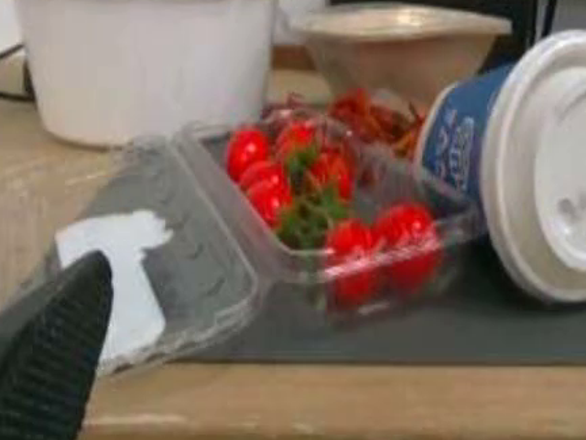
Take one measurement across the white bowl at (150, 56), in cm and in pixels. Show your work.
Physical size ≈ 18.1 cm
Opposite edges: (29, 62), (271, 51)
Size in the image = √((271 - 29)² + (62 - 51)²) = 242 px
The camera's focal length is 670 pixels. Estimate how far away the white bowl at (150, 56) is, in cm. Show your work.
Depth = focal length × physical size / size in the image = 670 × 18.1 / 242 = 50.1 cm
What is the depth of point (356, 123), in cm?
43.9
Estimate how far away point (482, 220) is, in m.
0.279
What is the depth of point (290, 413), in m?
0.224
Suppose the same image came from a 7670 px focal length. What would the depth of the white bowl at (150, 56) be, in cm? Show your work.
Depth = focal length × physical size / size in the image = 7670 × 18.1 / 242 = 573.7 cm
